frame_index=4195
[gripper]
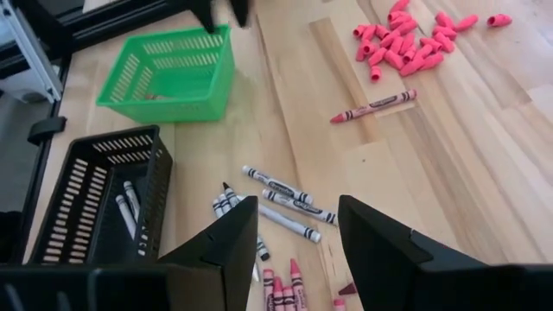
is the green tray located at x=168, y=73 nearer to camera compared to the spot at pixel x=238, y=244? nope
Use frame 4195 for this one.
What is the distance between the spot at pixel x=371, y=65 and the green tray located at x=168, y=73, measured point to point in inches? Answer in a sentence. Measured in 3D, the distance from the spot at pixel x=371, y=65 to the green tray located at x=168, y=73 is 10.8 inches.
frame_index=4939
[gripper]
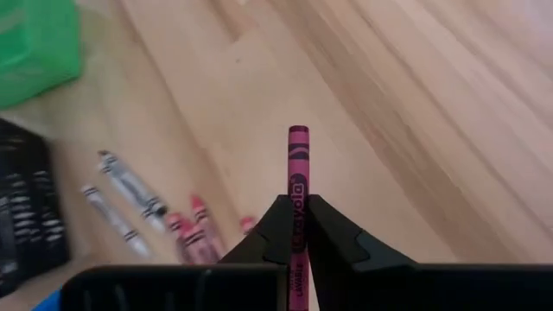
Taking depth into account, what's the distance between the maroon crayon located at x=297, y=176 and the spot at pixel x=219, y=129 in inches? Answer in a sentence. As the crow flies, the maroon crayon located at x=297, y=176 to the spot at pixel x=219, y=129 is 5.5 inches.
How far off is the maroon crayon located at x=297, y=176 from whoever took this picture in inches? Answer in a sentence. The maroon crayon located at x=297, y=176 sits 4.1 inches from the camera.
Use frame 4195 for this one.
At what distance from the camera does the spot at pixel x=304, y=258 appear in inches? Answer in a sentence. Looking through the camera, the spot at pixel x=304, y=258 is about 9.7 inches away.
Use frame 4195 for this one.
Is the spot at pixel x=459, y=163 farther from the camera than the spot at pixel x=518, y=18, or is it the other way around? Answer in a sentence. Between the spot at pixel x=459, y=163 and the spot at pixel x=518, y=18, the greater distance from the camera belongs to the spot at pixel x=518, y=18.
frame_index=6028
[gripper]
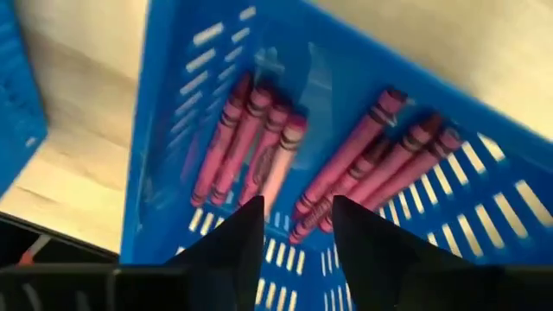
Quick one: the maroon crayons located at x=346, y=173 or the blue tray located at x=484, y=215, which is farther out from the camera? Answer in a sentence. Of the blue tray located at x=484, y=215 and the maroon crayons located at x=346, y=173, the camera is farther from the maroon crayons.
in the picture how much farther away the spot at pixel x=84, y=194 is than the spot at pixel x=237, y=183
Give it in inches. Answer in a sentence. With the spot at pixel x=237, y=183 set to zero depth, the spot at pixel x=84, y=194 sits at 1.8 inches.
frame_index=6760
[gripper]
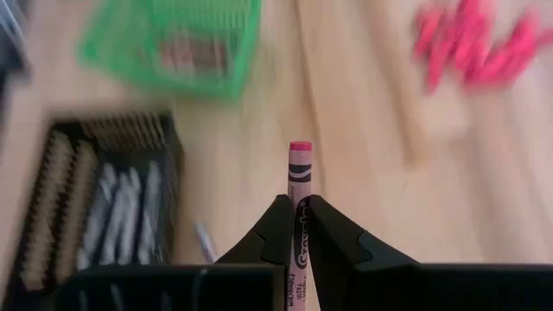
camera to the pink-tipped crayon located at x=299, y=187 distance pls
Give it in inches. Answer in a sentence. The pink-tipped crayon located at x=299, y=187 is at a depth of 3.9 inches.
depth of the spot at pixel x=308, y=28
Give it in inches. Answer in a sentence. From where the picture was taken, the spot at pixel x=308, y=28 is about 11.5 inches away.
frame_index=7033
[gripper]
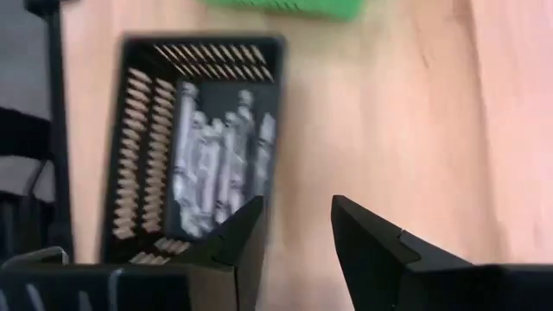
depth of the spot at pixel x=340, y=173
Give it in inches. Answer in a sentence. The camera sees the spot at pixel x=340, y=173 at a depth of 7.8 inches.
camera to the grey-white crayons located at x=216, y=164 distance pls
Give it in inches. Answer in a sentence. The distance from the camera to the grey-white crayons located at x=216, y=164 is 8.3 inches.
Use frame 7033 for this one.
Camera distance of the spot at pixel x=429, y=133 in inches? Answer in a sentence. The spot at pixel x=429, y=133 appears at a camera distance of 7.3 inches.
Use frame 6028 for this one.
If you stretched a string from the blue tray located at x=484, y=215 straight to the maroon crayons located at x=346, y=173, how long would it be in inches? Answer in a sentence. The distance from the blue tray located at x=484, y=215 to the maroon crayons located at x=346, y=173 is 2.1 inches.
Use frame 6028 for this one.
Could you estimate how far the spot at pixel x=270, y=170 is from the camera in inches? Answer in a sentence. The depth of the spot at pixel x=270, y=170 is 5.3 inches.
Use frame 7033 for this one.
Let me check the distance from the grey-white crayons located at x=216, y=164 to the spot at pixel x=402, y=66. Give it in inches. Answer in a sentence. The distance of the grey-white crayons located at x=216, y=164 from the spot at pixel x=402, y=66 is about 5.8 inches.
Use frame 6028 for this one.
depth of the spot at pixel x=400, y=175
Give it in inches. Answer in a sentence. The distance from the camera to the spot at pixel x=400, y=175 is 4.8 inches.
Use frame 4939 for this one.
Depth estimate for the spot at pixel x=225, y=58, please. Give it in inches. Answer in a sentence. The range from the camera to the spot at pixel x=225, y=58 is 9.3 inches.
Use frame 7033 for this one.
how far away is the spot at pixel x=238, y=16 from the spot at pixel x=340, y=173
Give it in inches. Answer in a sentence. The straight-line distance between the spot at pixel x=340, y=173 and the spot at pixel x=238, y=16 is 5.7 inches.
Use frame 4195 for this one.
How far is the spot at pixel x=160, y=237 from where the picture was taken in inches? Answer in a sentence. The spot at pixel x=160, y=237 sits 11.3 inches from the camera.
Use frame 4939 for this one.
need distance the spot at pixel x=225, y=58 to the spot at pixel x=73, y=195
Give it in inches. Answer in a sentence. The direct distance between the spot at pixel x=225, y=58 and the spot at pixel x=73, y=195 works out to 7.7 inches.
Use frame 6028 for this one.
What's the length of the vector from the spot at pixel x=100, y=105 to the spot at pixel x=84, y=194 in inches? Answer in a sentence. The distance separating the spot at pixel x=100, y=105 and the spot at pixel x=84, y=194 is roughly 3.7 inches.
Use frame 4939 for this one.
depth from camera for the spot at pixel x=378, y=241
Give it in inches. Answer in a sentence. Measured from the camera, the spot at pixel x=378, y=241 is 2.7 inches away.
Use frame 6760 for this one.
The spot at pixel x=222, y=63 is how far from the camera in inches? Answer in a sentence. The depth at the spot at pixel x=222, y=63 is 11.2 inches.
